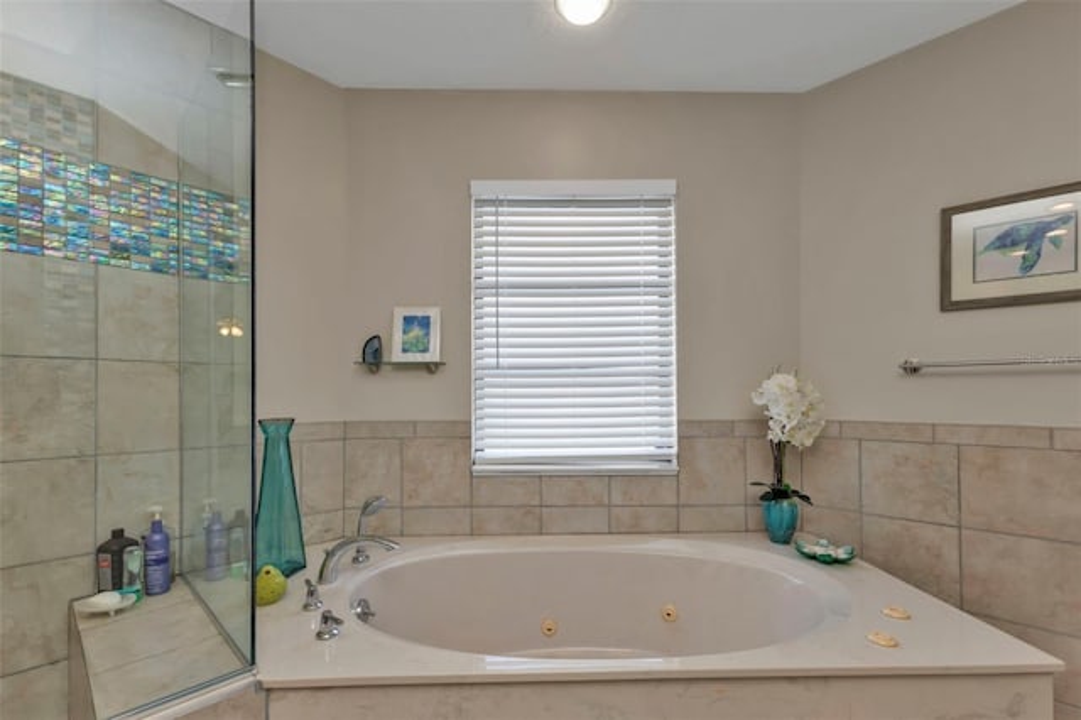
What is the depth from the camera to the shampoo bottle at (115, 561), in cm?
144.8
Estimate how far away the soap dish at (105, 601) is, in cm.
138.7
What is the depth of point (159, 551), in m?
1.48
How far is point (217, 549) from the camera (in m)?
1.42
